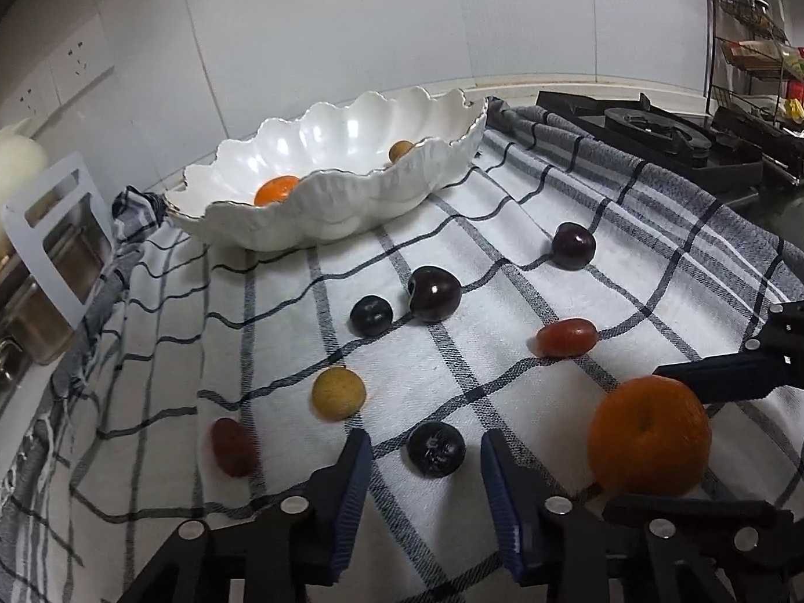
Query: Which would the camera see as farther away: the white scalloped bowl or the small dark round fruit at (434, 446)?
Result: the white scalloped bowl
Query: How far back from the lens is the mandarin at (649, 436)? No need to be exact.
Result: approximately 9 centimeters
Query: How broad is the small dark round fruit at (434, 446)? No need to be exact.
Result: approximately 2 centimeters
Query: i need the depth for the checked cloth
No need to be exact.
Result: approximately 21 centimeters
